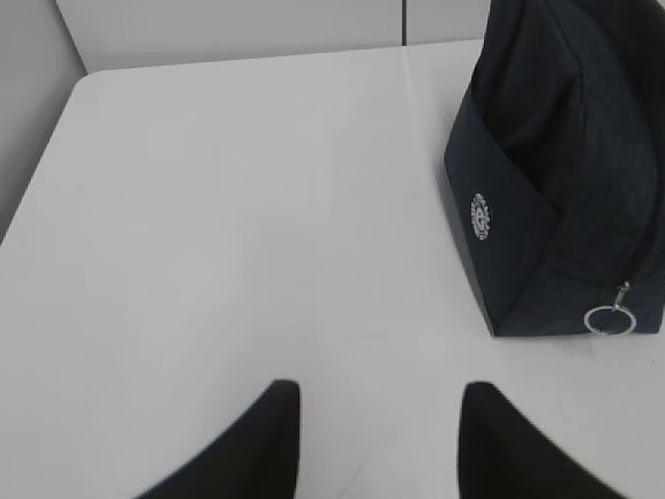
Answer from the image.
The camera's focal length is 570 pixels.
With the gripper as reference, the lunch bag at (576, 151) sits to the right.
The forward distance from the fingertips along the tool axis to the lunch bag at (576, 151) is 21 centimetres.
